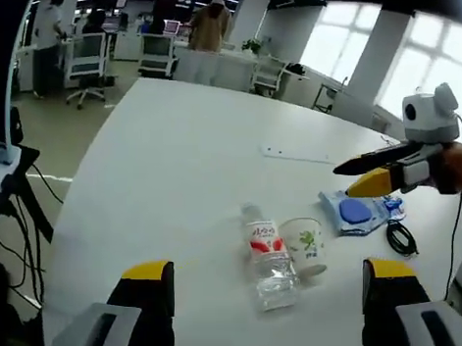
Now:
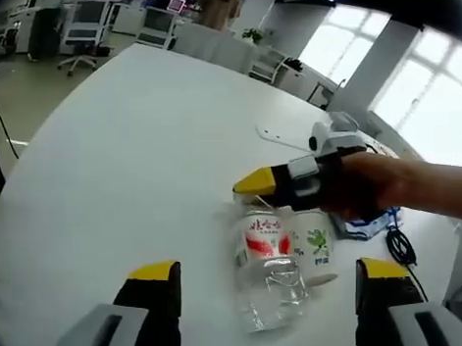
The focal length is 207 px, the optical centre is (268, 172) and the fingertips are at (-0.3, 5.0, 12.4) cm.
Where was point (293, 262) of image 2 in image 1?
[290, 257]
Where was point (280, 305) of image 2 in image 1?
[281, 290]
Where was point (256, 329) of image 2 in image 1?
[265, 309]
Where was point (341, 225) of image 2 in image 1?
[339, 225]
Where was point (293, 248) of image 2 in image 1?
[289, 246]
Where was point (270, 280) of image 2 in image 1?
[273, 272]
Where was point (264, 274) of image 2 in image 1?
[265, 267]
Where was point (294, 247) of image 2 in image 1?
[290, 245]
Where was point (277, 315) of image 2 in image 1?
[279, 298]
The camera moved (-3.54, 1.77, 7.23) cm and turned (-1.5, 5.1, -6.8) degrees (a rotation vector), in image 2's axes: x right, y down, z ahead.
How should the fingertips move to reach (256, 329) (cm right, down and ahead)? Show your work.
Same point in image 1: (265, 309)
Lens distortion: too large to triangulate
Depth: about 15.6 cm
Right of the camera: about -1.2 cm
Down from the camera: about 15.1 cm
From the fingertips = (right, down, depth) - fingertips = (-1.2, 15.1, 15.6) - (-0.3, 5.0, 12.4) = (-0.9, 10.1, 3.2) cm
Between the fingers? no
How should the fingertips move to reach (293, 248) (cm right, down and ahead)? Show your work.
Same point in image 1: (289, 246)
Lens distortion: small
Corrected for the turn = (289, 246) rotated by (1.5, -5.1, 6.8) degrees = (262, 241)
Parallax in x = 262 - 293 = -31 px
Pixels from centre = 262 - 268 = -6 px
Depth = (focal length * move right - pixels from centre * move ahead) / parallax = (207 * (-3.54) - (-6) * 7.23) / (-31) = (-732.78 - (-43.38)) / (-31) = -689.4 / (-31) = 22.2 cm
Right of the camera: about 2.9 cm
Down from the camera: about 8.6 cm
From the fingertips = (right, down, depth) - fingertips = (2.9, 8.6, 22.2) - (-0.3, 5.0, 12.4) = (3.2, 3.6, 9.8) cm
Between the fingers? no
